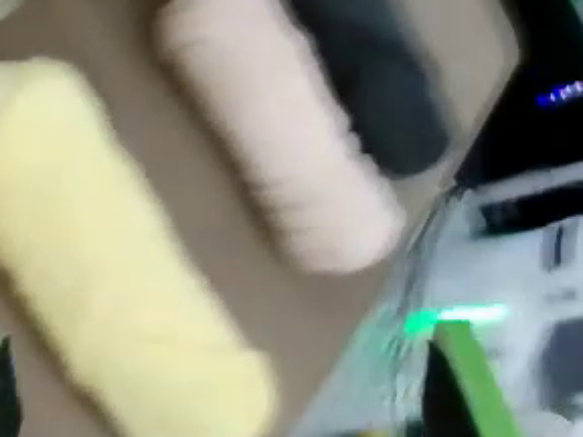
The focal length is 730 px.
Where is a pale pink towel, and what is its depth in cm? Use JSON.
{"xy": [231, 39], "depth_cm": 42.9}
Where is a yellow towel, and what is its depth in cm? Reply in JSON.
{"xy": [23, 150], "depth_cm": 31.1}
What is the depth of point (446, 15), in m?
0.765
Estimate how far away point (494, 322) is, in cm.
80.7
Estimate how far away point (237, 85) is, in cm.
43.8
